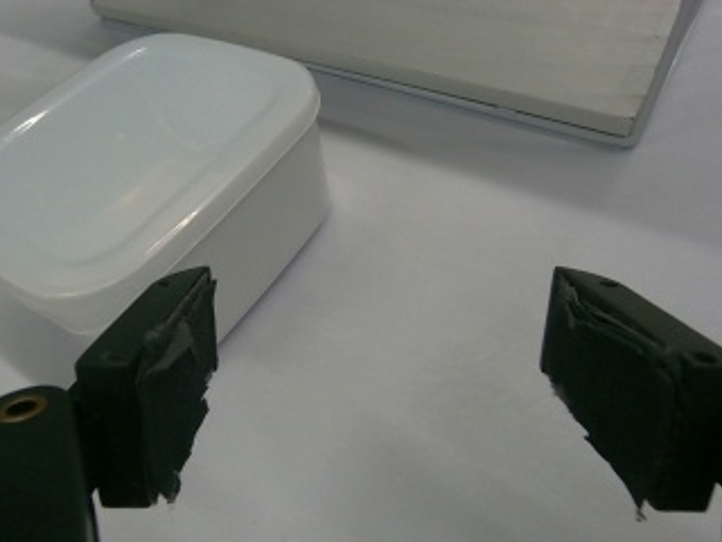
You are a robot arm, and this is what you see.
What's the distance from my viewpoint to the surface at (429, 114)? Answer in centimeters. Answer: The surface at (429, 114) sits about 25.9 cm away.
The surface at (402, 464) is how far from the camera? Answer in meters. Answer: It's 0.159 m away.
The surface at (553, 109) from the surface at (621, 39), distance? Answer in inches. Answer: Around 2.5 in.
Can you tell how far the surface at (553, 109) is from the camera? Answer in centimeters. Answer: Depth: 23.1 cm.
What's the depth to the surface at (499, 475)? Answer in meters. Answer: The surface at (499, 475) sits about 0.154 m away.
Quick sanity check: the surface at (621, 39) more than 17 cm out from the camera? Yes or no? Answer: Yes
